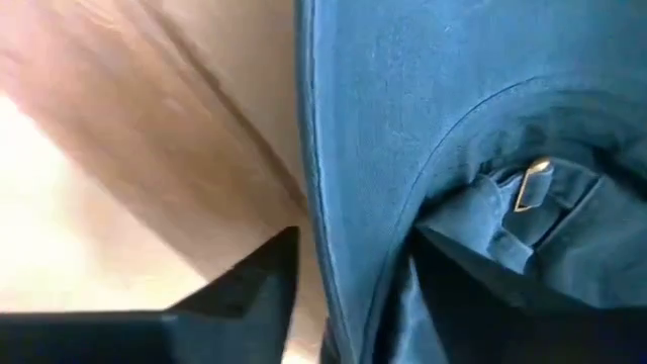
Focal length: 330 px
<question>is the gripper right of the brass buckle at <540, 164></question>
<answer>No</answer>
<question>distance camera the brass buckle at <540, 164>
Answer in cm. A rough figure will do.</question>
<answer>12 centimeters</answer>
